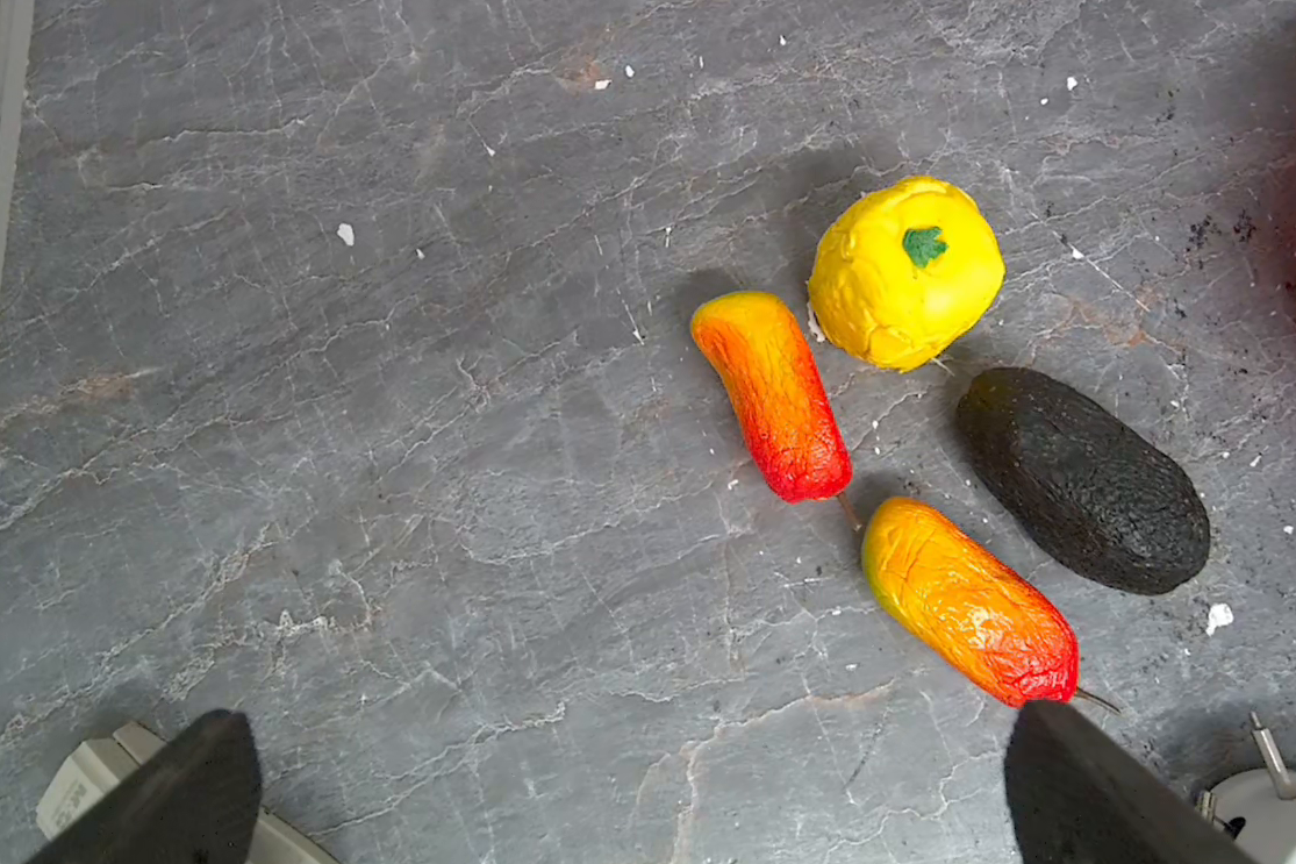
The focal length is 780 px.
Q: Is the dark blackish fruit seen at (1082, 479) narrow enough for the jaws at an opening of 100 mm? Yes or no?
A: Yes
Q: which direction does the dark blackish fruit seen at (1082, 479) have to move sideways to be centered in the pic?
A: Left
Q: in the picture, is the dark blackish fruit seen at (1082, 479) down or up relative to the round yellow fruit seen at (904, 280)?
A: Down
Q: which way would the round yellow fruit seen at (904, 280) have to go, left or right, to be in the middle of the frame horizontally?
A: Left
